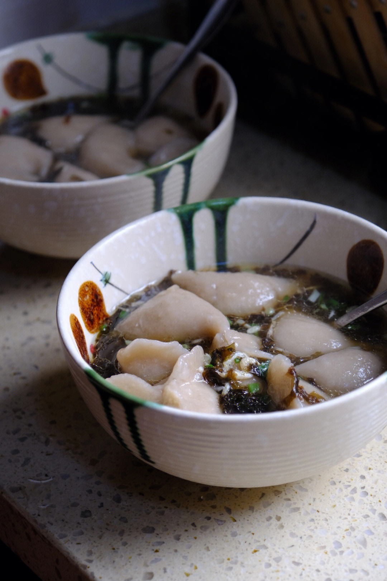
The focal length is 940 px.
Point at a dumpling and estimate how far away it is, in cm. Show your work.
Position in the image: (235, 290)
Edges: (173, 280), (294, 293)
Span in the image = √((294 - 173)² + (293 - 280)²) = 122 px
Real span ≈ 6.7 cm
Depth = focal length · real span / span in the image = 940 · 6.7 / 122 = 51.6 cm
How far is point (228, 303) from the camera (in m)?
0.52
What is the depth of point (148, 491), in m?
0.47
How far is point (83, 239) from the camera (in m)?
0.58
